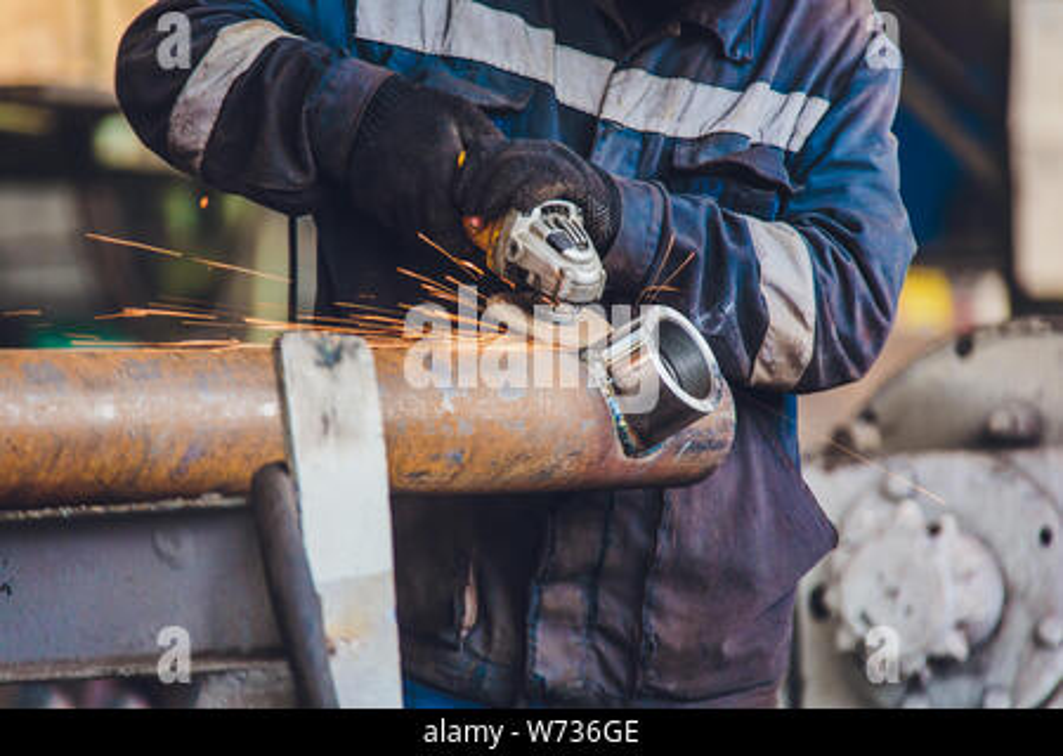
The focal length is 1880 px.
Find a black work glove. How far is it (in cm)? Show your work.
Location: (414, 159)
Edges: (409, 232), (419, 86)
Apparent span = √((419 − 409)² + (232 − 86)²) = 146 px
True span ≈ 11.5 cm
Distance = focal length × true span ÷ apparent span = 1880 × 11.5 ÷ 146 = 148.1 cm
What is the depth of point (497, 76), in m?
1.625
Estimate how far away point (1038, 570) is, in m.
2.034
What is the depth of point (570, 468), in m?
1.369
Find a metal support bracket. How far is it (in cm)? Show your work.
Location: (343, 509)
Edges: (320, 334), (372, 707)
Apparent span = √((372 − 320)² + (707 − 334)²) = 377 px
True span ≈ 24.7 cm
Distance = focal length × true span ÷ apparent span = 1880 × 24.7 ÷ 377 = 123.2 cm
